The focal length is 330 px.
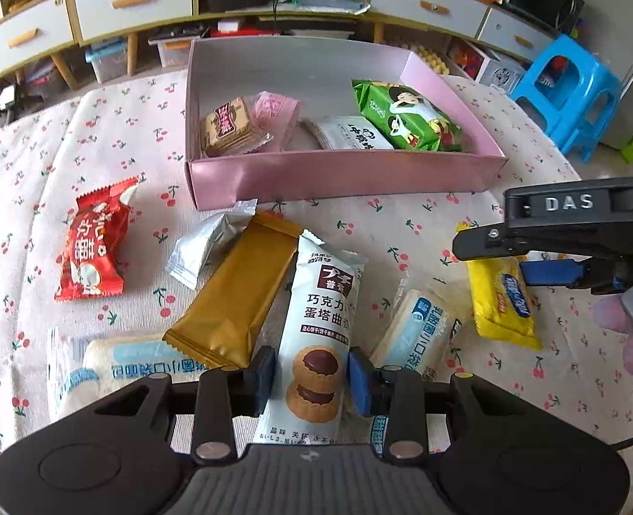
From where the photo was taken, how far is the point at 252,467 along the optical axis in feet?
0.170

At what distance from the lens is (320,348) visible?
5.16 inches

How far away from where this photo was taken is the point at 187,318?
14.4 cm

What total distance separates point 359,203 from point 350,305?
0.103m

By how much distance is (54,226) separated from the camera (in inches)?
7.20

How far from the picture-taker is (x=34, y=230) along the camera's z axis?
17.9 cm

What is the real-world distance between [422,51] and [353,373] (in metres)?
1.418

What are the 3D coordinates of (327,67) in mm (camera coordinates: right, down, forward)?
(13, -211, 319)

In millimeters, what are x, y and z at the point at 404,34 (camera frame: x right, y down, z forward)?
(384, -976, 1142)

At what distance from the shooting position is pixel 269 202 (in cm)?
21.5

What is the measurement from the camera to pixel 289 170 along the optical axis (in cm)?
19.5

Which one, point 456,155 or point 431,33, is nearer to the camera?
point 456,155

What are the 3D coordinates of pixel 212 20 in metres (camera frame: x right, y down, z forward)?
(-0.318, -0.750, 0.791)

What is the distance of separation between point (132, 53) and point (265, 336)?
1092 millimetres

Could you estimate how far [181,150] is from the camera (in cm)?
23.3

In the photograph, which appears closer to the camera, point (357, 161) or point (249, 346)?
point (249, 346)

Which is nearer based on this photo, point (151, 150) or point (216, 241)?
point (216, 241)

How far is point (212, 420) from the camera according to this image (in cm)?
6.8

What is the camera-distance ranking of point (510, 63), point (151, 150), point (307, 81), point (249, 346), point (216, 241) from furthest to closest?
1. point (510, 63)
2. point (307, 81)
3. point (151, 150)
4. point (216, 241)
5. point (249, 346)

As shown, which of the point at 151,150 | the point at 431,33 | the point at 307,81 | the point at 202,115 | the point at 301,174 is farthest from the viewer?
the point at 431,33

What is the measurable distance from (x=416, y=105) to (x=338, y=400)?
0.755ft

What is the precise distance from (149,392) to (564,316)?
0.953 ft

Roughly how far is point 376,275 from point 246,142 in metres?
0.114
